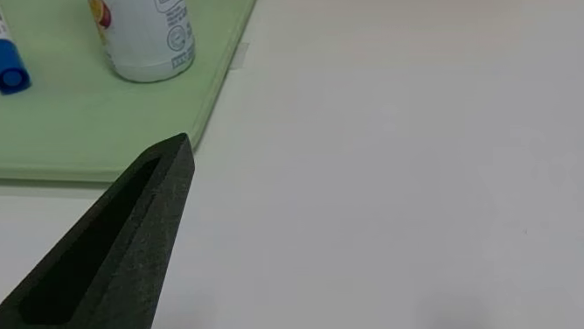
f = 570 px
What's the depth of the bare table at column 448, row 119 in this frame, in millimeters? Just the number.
294
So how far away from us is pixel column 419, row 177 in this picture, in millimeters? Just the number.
263
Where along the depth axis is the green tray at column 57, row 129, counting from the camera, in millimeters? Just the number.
307
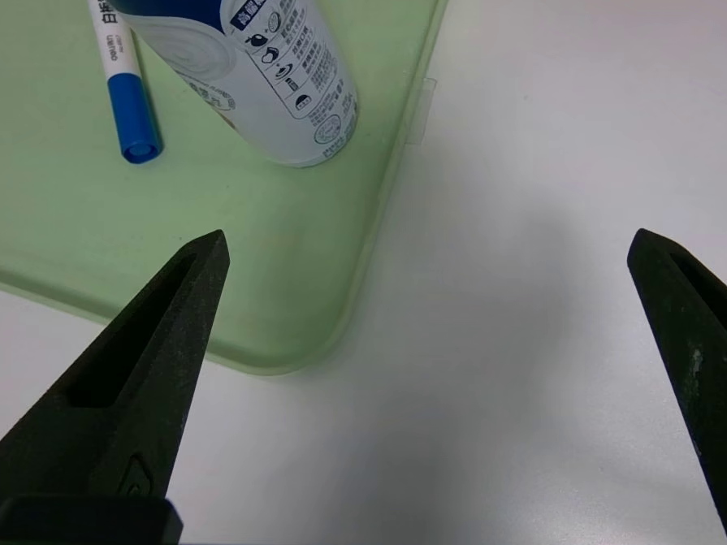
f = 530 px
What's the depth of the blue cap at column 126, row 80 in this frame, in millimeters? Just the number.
240
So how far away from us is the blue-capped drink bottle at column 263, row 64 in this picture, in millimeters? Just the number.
153
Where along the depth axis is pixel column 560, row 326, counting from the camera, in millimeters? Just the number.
194
